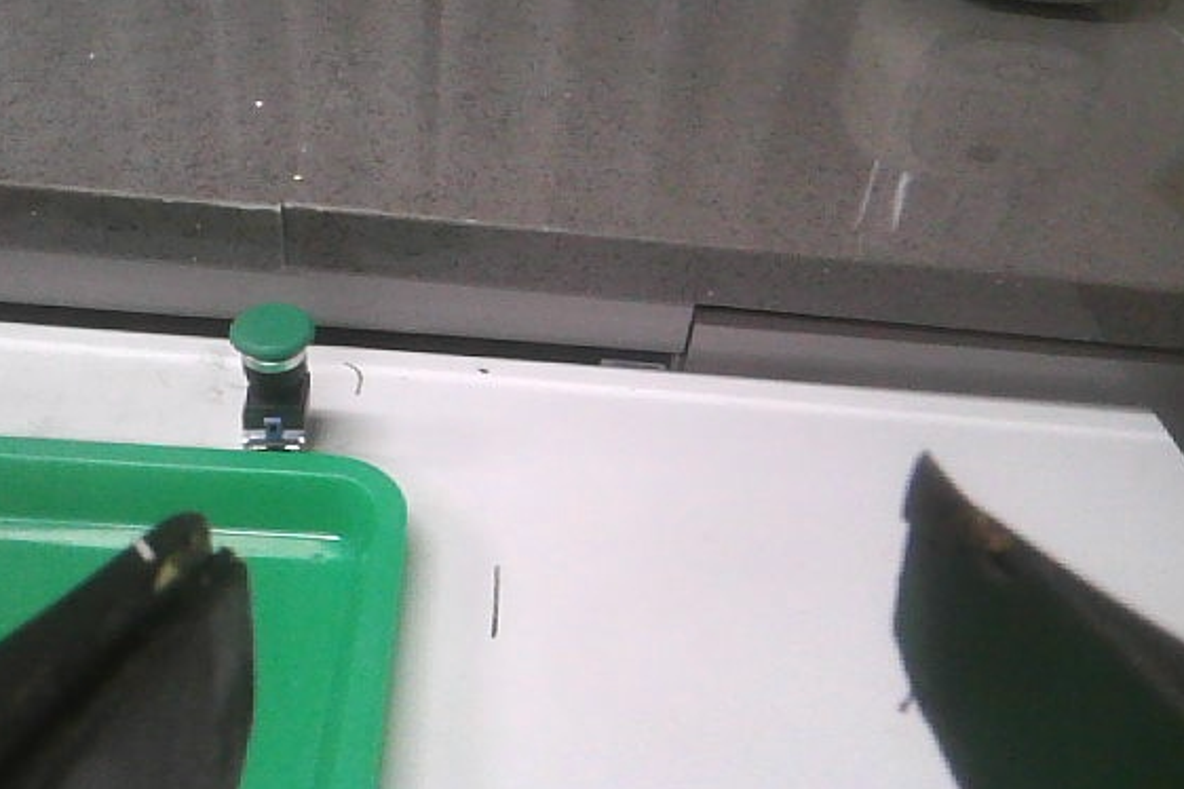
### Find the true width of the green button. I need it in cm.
About 3.7cm

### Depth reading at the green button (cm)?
About 48.4cm

